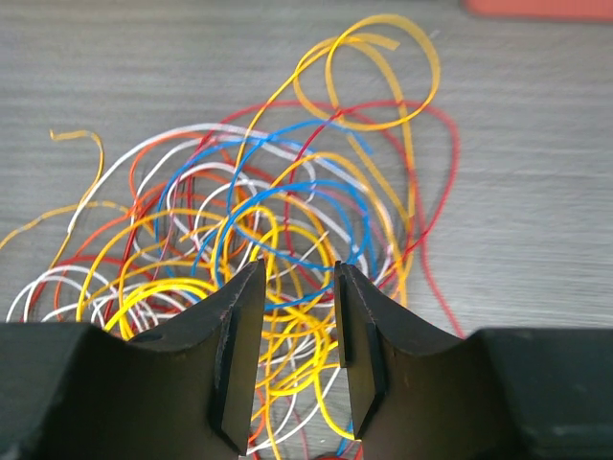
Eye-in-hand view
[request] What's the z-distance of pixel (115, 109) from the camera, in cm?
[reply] Somewhere near 25.5 centimeters.
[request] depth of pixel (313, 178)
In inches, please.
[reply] About 8.9 inches.
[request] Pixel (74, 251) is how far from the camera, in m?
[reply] It's 0.251 meters away.
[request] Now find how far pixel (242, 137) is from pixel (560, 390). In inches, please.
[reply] Estimated: 9.1 inches.
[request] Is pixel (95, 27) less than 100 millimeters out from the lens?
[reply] no
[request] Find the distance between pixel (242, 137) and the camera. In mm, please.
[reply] It's about 241 millimeters away.
